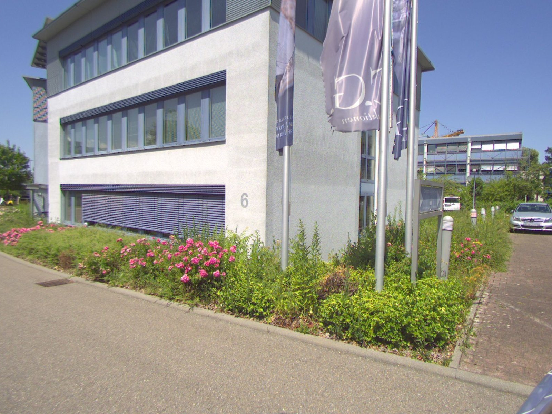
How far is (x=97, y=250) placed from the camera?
23.8 feet

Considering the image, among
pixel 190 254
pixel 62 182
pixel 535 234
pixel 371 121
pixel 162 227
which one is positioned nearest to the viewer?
pixel 371 121

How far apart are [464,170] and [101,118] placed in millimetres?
48136

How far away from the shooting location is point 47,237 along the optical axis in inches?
358

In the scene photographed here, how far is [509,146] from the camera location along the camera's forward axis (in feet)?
151

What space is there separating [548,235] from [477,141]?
1563 inches

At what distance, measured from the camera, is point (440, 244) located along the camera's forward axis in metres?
6.28

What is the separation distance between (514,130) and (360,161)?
44511mm

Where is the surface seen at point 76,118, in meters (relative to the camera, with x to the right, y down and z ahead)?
(-9.42, -4.02, 16.41)

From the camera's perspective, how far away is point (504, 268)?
22.9 feet

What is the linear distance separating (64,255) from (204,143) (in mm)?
4792

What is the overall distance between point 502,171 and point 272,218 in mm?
48902

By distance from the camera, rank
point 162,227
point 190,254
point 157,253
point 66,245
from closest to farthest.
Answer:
1. point 190,254
2. point 157,253
3. point 66,245
4. point 162,227

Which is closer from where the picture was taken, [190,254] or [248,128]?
[190,254]

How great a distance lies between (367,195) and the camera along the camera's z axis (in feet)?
50.4

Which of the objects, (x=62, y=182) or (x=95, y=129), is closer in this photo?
(x=95, y=129)

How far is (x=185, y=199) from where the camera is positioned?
11.4 metres

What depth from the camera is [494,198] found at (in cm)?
3819

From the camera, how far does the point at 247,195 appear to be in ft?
31.1

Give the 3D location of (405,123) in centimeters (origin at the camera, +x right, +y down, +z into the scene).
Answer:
(215, -133, 562)

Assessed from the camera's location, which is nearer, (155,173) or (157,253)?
(157,253)

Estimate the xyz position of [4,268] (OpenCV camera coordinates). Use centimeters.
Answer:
(-600, 131, 774)

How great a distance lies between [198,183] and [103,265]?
15.4ft
